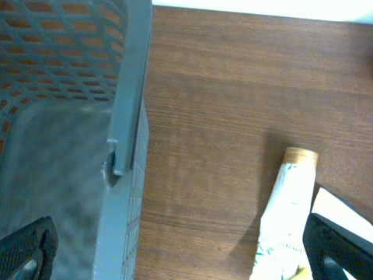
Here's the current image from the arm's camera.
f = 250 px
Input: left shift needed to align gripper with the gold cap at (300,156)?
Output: no
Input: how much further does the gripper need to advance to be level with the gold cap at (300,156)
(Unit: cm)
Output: 26.5 cm
